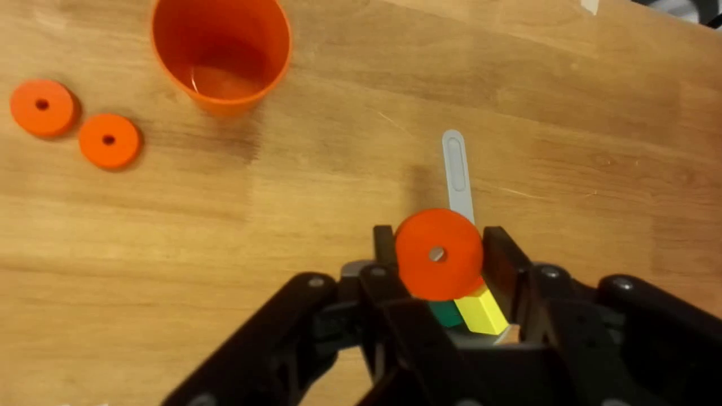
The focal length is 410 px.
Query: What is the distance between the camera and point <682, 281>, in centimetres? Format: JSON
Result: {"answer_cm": 47.1}
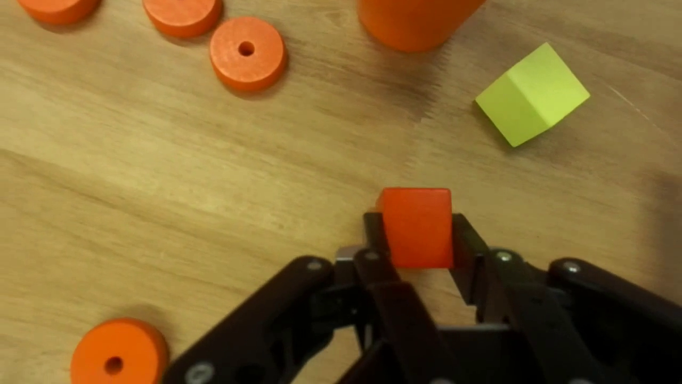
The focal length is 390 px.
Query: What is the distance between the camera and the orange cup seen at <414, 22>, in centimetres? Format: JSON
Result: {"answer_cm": 17.6}
